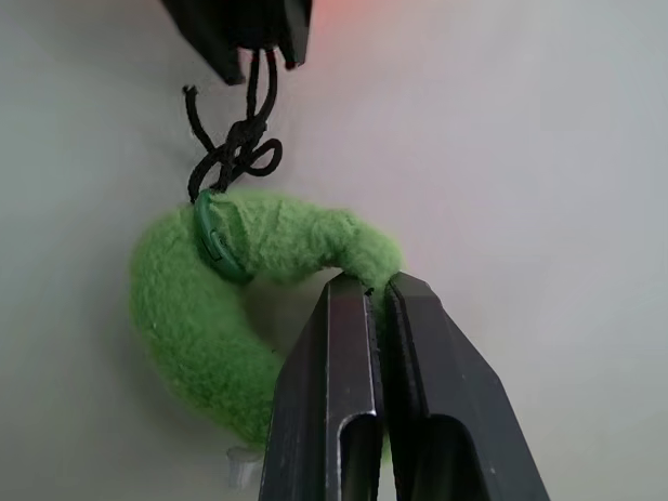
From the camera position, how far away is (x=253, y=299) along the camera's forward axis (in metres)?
0.114

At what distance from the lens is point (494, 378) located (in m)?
0.065

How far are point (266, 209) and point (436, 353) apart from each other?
5.0 centimetres

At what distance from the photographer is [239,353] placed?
3.41 inches

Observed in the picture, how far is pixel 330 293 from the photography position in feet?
0.273

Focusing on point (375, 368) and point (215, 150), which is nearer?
point (375, 368)

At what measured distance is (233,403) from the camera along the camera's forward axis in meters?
0.084

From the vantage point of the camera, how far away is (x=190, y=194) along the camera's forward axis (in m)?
0.113

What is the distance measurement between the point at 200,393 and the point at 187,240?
3.3 cm

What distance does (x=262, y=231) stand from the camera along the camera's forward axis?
0.309ft

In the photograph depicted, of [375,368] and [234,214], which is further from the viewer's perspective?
[234,214]

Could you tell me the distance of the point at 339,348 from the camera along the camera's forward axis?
0.066 meters

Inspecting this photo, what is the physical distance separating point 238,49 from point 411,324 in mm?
98

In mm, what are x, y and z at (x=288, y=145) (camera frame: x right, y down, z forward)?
(-13, -30, 121)

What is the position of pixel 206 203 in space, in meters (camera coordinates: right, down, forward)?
(-0.029, -0.010, 0.095)

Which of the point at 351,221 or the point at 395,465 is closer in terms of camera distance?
the point at 395,465

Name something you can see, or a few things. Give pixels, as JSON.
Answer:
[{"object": "green ring", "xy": [219, 317]}]

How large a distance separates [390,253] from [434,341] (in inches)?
1.13
